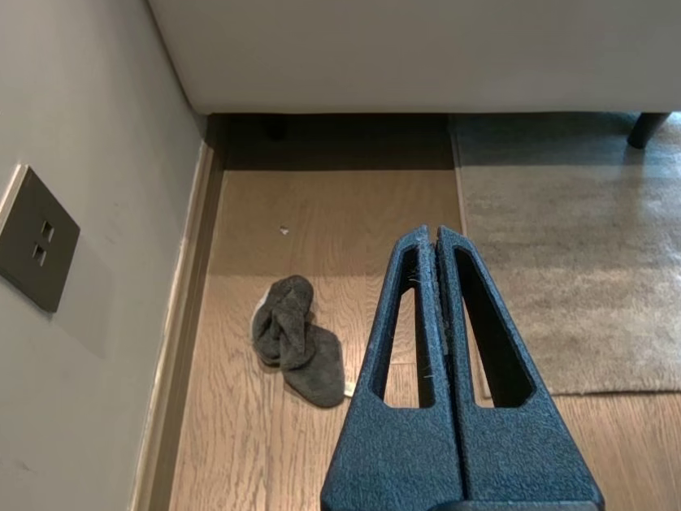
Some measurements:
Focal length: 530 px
Any idea how wide the dark grey fuzzy cloth is?
(a) 10.0 cm
(b) 5.0 cm
(c) 2.5 cm
(a) 10.0 cm
The dark grey fuzzy cloth at (298, 348) is how far from the skirting board at (149, 500)?
(a) 14.3 cm
(b) 24.1 cm
(b) 24.1 cm
